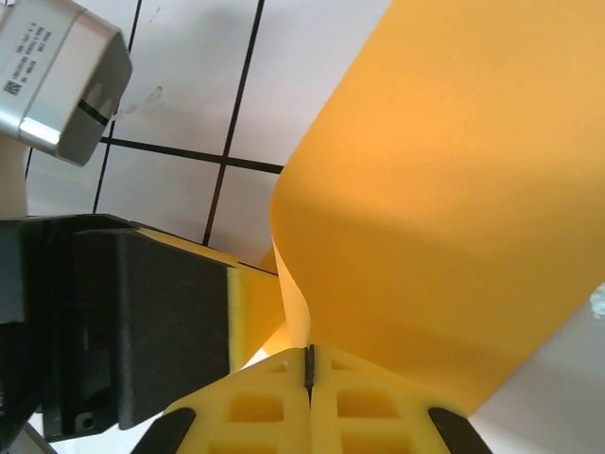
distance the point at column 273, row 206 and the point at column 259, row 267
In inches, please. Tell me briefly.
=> About 1.1 inches, straight-line.
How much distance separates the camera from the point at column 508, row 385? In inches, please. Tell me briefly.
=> Somewhere near 4.5 inches.
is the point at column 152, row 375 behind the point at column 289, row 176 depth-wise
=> No.
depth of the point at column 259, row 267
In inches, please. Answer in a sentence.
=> I'd estimate 6.5 inches.
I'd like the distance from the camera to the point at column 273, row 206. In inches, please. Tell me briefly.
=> 6.4 inches from the camera.
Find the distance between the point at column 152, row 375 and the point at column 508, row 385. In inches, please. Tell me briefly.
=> Roughly 4.3 inches in a straight line.
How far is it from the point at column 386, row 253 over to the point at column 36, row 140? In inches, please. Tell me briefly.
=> Estimated: 4.5 inches.
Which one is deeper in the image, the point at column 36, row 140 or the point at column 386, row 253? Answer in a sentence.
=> That's the point at column 386, row 253.
